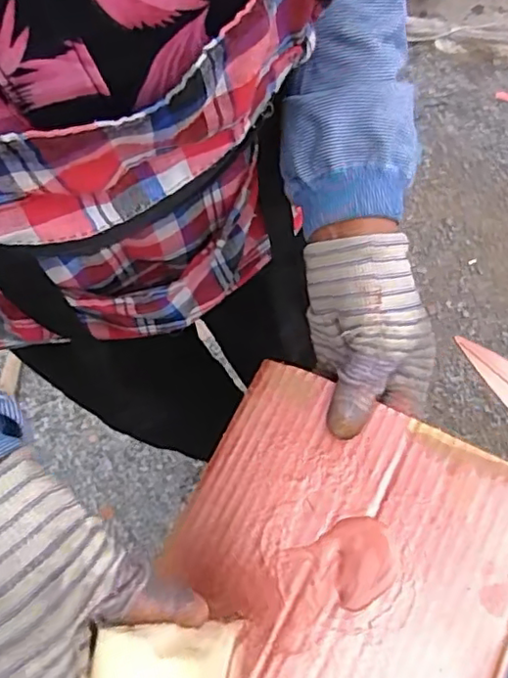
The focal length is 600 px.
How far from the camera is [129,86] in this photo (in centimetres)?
18.5

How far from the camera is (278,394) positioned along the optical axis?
35.6cm

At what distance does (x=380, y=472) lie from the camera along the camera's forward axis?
12.88 inches

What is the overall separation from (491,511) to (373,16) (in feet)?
0.867

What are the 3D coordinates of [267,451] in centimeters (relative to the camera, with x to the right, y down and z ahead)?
(0.9, 6.2, 34.7)

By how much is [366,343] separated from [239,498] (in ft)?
0.371

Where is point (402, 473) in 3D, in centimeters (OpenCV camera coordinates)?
(8.1, 7.0, 32.4)

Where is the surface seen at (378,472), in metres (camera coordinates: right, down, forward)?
(0.068, 0.070, 0.328)

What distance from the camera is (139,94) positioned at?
19.0 cm

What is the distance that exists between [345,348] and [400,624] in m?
0.141

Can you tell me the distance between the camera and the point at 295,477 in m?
0.338

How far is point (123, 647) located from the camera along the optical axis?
23.0cm

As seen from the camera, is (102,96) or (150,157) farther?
(150,157)

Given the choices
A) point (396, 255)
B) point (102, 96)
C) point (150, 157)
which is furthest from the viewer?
point (396, 255)

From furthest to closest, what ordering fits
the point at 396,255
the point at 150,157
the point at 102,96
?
the point at 396,255
the point at 150,157
the point at 102,96

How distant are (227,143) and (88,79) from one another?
88 mm

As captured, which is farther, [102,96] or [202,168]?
[202,168]

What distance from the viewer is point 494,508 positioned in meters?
0.304

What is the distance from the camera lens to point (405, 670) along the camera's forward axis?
0.294 metres

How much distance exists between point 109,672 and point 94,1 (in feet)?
0.716

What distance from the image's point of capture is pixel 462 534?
305 millimetres

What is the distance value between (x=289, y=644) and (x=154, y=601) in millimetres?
97
